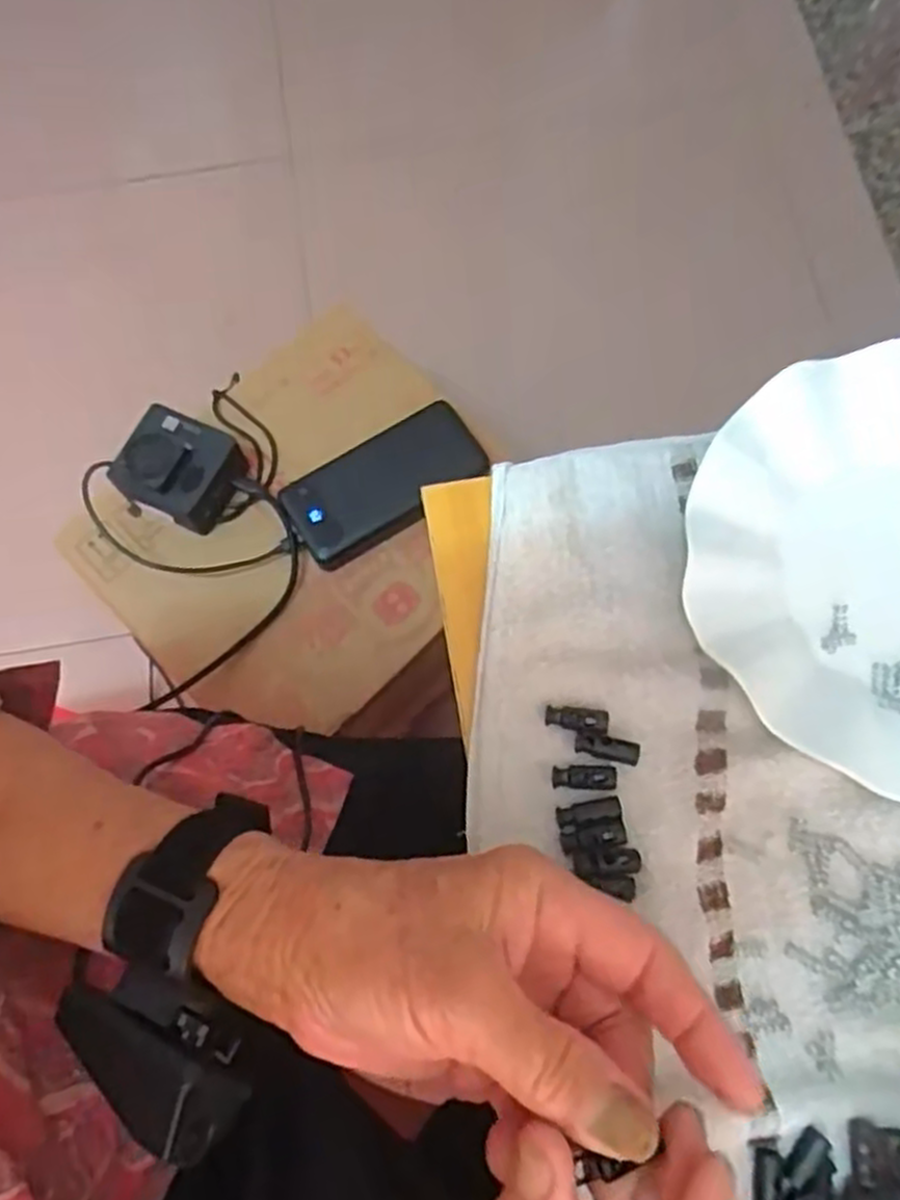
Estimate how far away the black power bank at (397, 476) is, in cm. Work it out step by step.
Endpoints: (298, 537), (474, 436)
Physical size: about 16.0 cm
Size in the image = sqrt((474 - 298)^2 + (537 - 436)^2) = 203 px
Focal length: about 810 px
Distance from the camera = focal length * physical size / size in the image = 810 * 16.0 / 203 = 63.8 cm
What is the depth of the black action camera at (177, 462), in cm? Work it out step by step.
Endpoints: (126, 441), (234, 494)
Physical size: about 9.4 cm
Size in the image = sqrt((234 - 126)^2 + (494 - 441)^2) = 120 px
Distance from the camera = focal length * physical size / size in the image = 810 * 9.4 / 120 = 63.5 cm
